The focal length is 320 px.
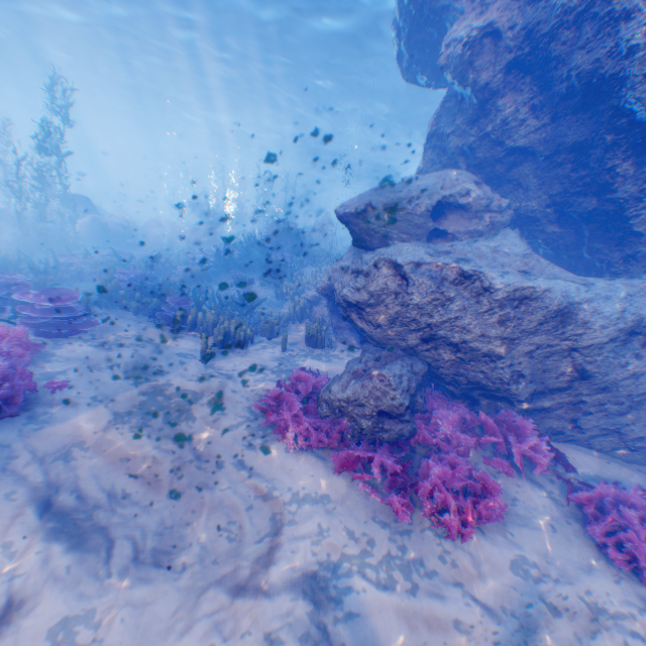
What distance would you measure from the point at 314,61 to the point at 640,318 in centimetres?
2141

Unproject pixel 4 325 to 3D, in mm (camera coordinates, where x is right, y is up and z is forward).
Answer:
(-5962, -47, 6047)

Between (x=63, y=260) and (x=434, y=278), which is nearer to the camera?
(x=434, y=278)

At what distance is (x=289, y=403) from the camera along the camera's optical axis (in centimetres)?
626

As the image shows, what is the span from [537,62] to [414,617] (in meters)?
9.49

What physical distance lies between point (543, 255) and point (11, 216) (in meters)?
24.1

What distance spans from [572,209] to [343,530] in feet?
26.2

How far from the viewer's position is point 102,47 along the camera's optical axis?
23.0 m

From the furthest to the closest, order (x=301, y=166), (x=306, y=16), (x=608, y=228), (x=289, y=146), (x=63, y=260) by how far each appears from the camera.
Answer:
(x=301, y=166) > (x=289, y=146) > (x=306, y=16) > (x=63, y=260) > (x=608, y=228)

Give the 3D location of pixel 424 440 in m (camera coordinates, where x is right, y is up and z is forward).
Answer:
(1.86, -2.15, 5.91)

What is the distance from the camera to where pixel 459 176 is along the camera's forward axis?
321 inches

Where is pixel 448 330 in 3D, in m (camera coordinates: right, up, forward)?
(2.36, -0.14, 6.06)

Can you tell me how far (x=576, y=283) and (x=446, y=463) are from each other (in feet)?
14.3

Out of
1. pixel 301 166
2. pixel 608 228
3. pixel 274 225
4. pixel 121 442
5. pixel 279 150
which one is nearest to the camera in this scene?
pixel 121 442

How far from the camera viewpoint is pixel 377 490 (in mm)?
5176

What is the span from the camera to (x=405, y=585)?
4.02 meters

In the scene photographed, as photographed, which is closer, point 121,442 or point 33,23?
point 121,442

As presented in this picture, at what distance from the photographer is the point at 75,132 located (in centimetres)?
6650

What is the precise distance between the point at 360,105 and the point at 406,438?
26.2m

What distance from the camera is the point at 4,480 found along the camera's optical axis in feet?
13.5

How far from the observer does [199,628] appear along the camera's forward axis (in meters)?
3.34

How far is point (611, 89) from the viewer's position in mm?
5301

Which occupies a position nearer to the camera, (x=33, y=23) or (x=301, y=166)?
(x=33, y=23)
